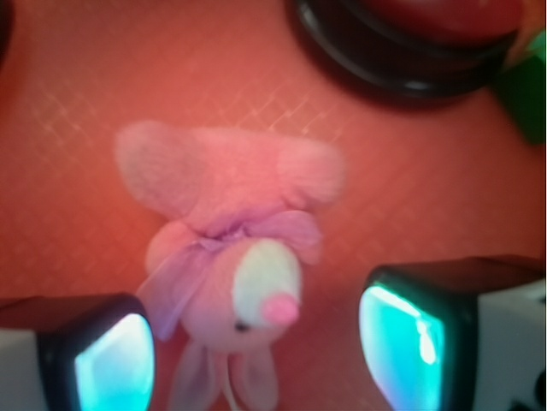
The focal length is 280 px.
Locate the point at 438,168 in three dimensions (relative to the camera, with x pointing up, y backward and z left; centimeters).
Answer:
(1.5, -9.9, -6.4)

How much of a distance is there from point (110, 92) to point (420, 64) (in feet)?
0.352

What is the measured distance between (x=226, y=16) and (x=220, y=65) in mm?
20

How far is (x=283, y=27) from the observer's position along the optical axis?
10.2cm

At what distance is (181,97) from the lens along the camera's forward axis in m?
0.099

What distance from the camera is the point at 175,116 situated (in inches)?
3.89

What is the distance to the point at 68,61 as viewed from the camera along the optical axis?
100 mm

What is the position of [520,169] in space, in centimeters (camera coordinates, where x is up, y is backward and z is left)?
(1.5, -9.9, -10.0)

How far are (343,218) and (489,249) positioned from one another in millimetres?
56

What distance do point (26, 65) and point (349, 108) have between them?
0.124 m

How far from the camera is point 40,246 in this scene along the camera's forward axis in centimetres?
9.5

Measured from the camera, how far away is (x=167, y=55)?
100 millimetres

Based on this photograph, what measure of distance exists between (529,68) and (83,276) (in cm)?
17.1

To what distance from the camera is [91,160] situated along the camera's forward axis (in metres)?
0.098

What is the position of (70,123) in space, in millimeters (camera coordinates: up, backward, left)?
(31, -98, 69)

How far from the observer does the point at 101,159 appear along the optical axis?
0.320 feet

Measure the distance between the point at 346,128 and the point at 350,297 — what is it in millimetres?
59

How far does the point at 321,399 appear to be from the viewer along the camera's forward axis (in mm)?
93
